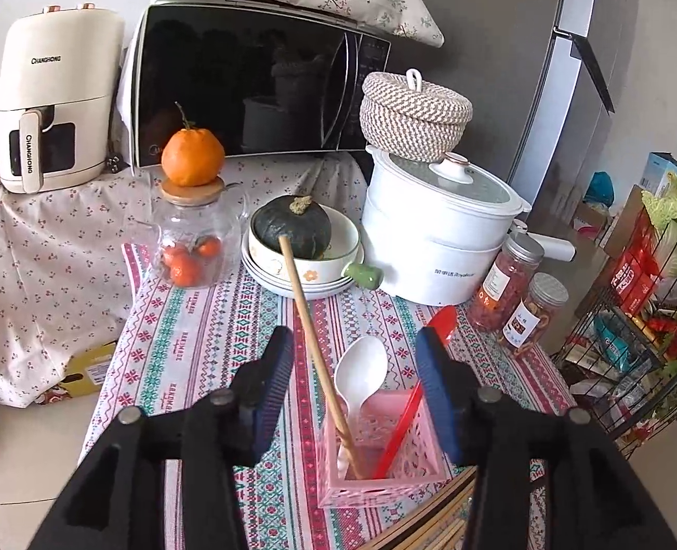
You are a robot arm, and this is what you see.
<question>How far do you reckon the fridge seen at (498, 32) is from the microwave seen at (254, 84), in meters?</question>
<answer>0.505</answer>
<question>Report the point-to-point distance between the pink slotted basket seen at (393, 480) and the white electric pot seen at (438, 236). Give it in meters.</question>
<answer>0.285</answer>
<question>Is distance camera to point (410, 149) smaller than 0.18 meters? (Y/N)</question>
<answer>N</answer>
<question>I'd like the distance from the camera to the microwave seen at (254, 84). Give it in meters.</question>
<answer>0.414</answer>
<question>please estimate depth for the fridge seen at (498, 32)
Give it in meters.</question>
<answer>0.454</answer>
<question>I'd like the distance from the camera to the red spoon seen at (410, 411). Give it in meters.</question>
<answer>0.216</answer>
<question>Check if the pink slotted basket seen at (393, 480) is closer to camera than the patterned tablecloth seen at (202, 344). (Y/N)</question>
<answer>Y</answer>
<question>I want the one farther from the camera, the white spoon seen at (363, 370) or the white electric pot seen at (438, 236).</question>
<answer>white electric pot</answer>
